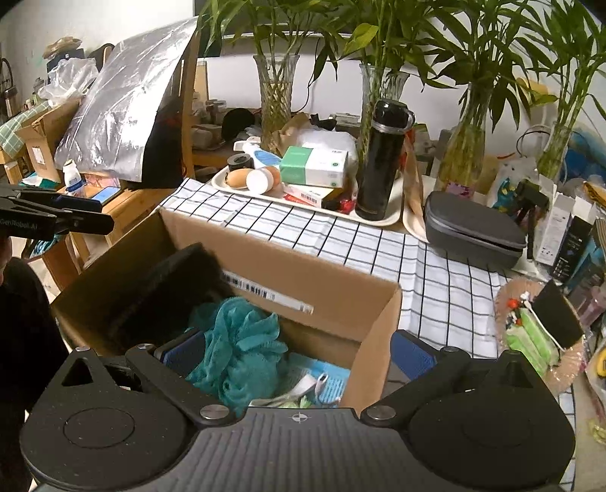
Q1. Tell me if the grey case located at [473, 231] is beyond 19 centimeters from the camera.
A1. yes

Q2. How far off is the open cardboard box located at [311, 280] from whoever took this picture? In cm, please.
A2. 24.4 centimeters

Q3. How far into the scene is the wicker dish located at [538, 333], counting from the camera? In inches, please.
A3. 12.3 inches

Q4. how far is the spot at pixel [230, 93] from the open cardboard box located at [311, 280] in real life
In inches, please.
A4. 51.2 inches

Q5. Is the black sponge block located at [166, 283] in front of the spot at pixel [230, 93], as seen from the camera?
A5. yes

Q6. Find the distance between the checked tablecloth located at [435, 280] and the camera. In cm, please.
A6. 44.1 centimeters

